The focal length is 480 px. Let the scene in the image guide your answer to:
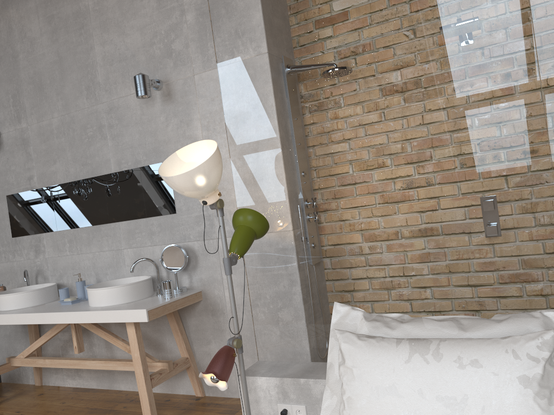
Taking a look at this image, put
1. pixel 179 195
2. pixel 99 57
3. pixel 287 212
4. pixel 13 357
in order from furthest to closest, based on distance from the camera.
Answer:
pixel 13 357 > pixel 99 57 > pixel 179 195 > pixel 287 212

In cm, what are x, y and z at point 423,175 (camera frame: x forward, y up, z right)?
(203, 13, 62)

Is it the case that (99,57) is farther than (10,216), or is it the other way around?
(10,216)

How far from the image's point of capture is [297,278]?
232 centimetres

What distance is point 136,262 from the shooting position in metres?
3.38

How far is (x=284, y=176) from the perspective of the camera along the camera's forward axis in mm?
2321

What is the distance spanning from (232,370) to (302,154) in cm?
176

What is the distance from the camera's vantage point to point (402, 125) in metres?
2.05

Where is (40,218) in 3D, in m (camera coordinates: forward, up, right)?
(4.05, -0.09, -2.00)

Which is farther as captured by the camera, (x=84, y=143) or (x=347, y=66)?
(x=84, y=143)

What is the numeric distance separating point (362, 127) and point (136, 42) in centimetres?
212

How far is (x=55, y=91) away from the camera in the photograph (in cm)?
389

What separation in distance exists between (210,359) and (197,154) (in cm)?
185

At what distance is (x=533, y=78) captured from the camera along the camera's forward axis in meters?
1.83

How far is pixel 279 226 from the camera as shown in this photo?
2.35m

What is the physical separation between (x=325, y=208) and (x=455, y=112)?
0.69 m

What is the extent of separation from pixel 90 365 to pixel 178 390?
0.67 meters

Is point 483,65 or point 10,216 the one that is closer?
point 483,65

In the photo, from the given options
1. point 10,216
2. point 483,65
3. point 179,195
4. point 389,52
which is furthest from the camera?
point 10,216

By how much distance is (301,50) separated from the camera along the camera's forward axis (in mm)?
2241

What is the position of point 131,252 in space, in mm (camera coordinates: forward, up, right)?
(3631, -338, -1099)

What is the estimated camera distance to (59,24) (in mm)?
3820

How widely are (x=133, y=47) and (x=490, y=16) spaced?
2.52 meters
